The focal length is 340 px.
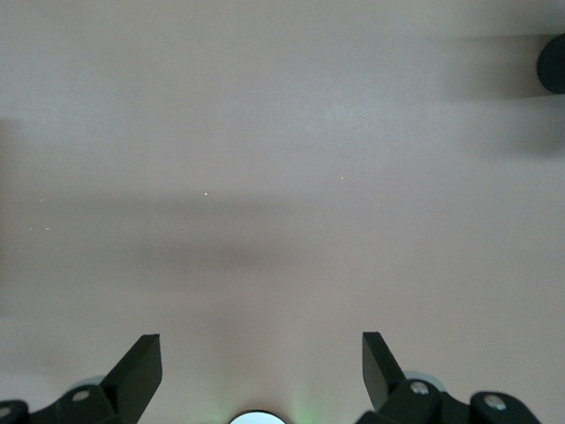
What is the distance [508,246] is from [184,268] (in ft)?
2.00

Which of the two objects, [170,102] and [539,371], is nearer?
[170,102]

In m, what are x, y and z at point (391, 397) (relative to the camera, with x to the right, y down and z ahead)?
(0.032, 0.055, 0.101)

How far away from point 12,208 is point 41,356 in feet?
1.02

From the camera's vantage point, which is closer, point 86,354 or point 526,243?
point 526,243

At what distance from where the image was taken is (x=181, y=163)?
0.62m

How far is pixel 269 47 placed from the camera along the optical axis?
0.58 m

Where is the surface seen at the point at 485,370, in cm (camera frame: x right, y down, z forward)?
(40.3, 31.6, 68.0)

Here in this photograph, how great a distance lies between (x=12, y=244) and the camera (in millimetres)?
656

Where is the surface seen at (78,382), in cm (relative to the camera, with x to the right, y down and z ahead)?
(-43.4, 35.5, 71.2)

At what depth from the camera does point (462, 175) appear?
0.61 metres

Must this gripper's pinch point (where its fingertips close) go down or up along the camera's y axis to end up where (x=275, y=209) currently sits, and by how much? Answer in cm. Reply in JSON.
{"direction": "up", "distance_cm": 6.6}

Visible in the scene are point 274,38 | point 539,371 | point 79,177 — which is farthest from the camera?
point 539,371

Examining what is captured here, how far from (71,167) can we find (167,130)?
19.6cm

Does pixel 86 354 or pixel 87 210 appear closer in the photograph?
pixel 87 210

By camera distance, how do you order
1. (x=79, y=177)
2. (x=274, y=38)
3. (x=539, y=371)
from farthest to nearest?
(x=539, y=371)
(x=79, y=177)
(x=274, y=38)

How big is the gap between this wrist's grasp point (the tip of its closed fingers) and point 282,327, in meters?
0.54

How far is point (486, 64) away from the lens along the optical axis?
0.57m

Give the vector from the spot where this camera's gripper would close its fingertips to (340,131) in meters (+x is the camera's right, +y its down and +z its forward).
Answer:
(0.109, -0.204, 0.435)

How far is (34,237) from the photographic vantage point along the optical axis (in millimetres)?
652

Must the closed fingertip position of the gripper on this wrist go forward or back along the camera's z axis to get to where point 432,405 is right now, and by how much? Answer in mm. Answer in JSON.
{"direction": "back", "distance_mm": 68}

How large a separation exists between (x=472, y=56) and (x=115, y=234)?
0.71 meters

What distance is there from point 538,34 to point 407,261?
1.430ft

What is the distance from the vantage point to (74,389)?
0.345 feet

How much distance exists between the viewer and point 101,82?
59.4 cm

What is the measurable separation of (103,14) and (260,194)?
1.327 ft

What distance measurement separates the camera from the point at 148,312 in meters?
0.68
